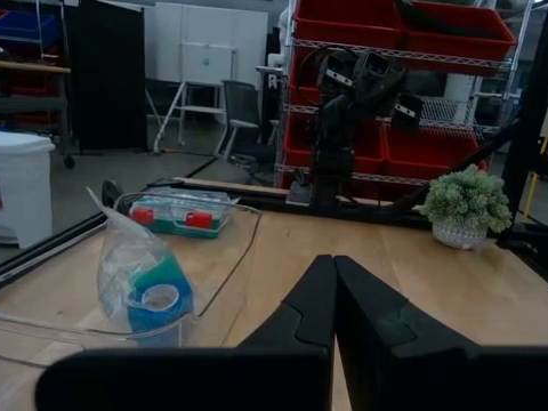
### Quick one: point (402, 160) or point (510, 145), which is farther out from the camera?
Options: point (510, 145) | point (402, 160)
point (402, 160)

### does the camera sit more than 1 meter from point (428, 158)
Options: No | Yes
Yes

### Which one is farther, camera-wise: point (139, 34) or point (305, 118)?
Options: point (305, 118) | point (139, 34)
point (139, 34)

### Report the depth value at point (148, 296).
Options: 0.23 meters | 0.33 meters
0.33 meters

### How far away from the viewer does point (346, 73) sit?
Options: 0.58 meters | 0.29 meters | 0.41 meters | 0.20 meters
0.58 meters

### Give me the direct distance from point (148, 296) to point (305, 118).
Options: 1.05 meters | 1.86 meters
1.86 meters

